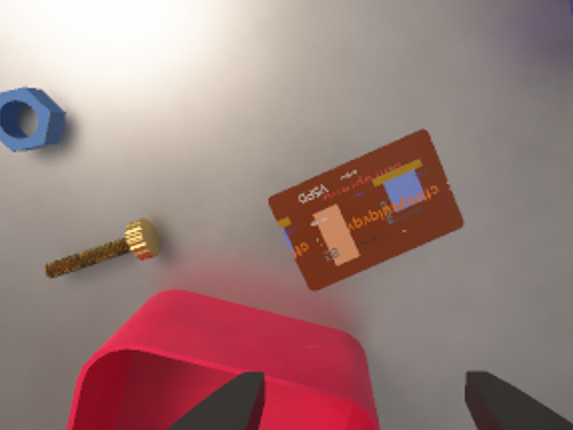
How far is the bin at pixel x=159, y=391 from me, looking through this camera? Measure in cm. Format: JSON
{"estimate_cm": 26.5}
What distance separates the nut at pixel x=11, y=127 from the camera? Measure in cm. Format: JSON
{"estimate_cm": 24.1}
Tell me the distance between the spot at x=403, y=51 and the card at pixel x=367, y=211. Measure in cm. Format: JSON
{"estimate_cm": 7.9}
Distance of the spot at x=487, y=257 from camera < 50 cm? Format: JSON
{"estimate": true}
Work out how far the bolt at pixel x=137, y=241 is from the camera's viewpoint. Measure in cm. Format: JSON
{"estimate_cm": 23.4}
